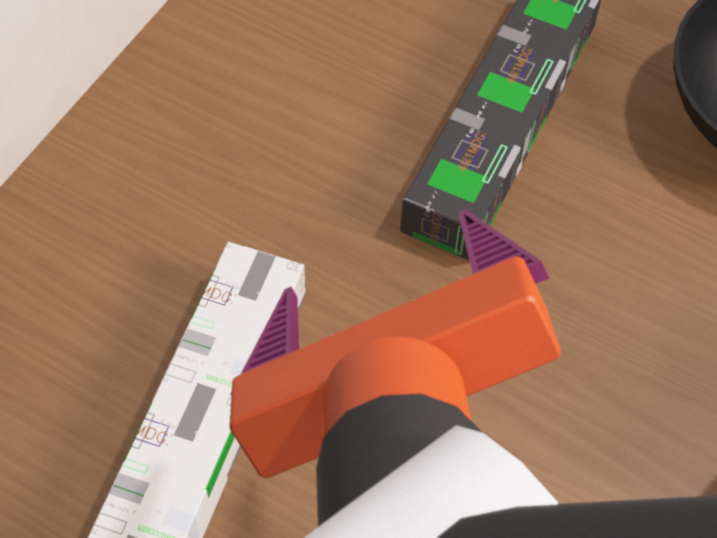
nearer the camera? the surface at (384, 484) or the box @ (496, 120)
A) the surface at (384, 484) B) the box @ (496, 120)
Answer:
A
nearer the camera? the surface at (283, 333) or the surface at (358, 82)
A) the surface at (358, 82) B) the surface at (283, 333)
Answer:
B
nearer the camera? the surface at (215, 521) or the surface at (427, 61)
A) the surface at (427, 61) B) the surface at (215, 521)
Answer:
B
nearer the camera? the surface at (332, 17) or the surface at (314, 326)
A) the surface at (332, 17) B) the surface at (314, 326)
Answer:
B
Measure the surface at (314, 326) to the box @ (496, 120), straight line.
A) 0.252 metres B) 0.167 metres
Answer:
B
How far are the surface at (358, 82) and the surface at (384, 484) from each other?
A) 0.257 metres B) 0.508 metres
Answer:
B
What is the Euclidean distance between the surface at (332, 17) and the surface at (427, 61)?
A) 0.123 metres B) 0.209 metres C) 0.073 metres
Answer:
C
